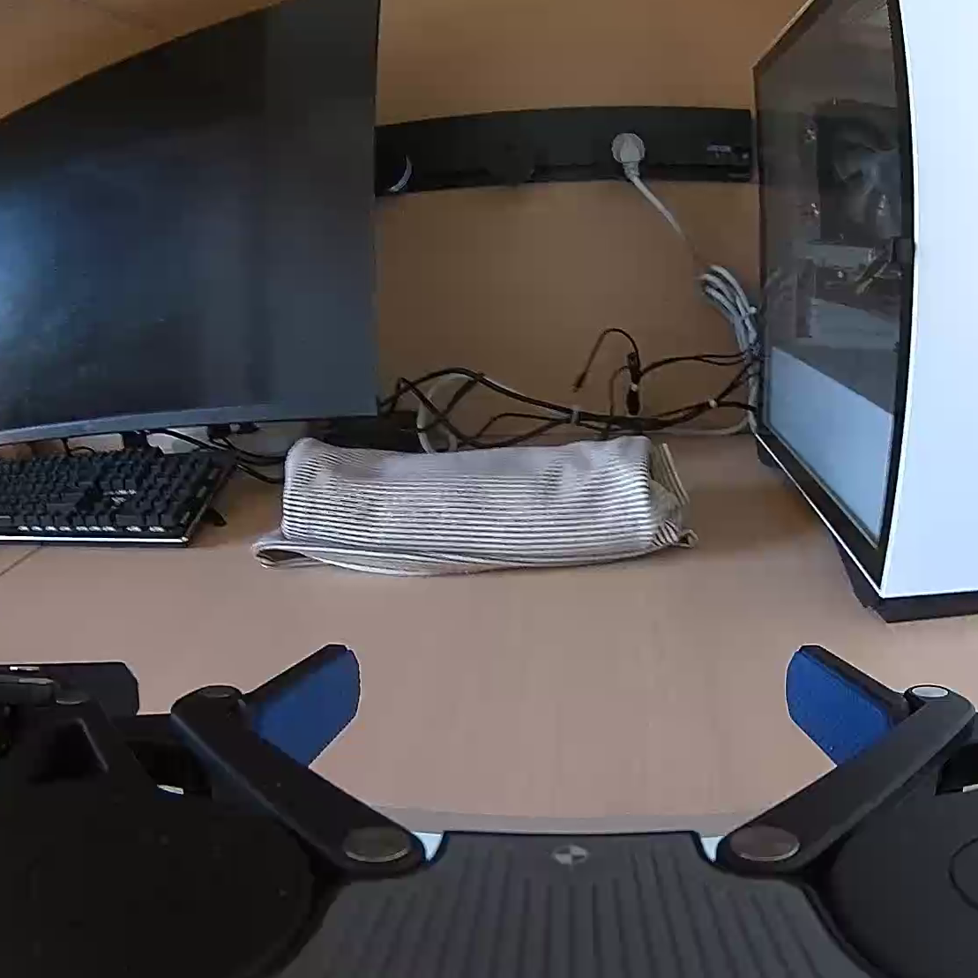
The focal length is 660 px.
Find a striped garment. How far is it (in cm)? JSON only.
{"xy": [384, 512], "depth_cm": 44.9}
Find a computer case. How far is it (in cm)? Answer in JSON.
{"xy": [961, 174], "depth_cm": 26.4}
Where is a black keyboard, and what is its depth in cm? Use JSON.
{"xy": [144, 492], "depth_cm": 51.7}
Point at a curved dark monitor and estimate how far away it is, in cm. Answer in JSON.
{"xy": [148, 250], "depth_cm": 49.7}
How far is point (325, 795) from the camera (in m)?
0.063
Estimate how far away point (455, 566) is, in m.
0.442
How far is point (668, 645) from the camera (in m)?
0.356
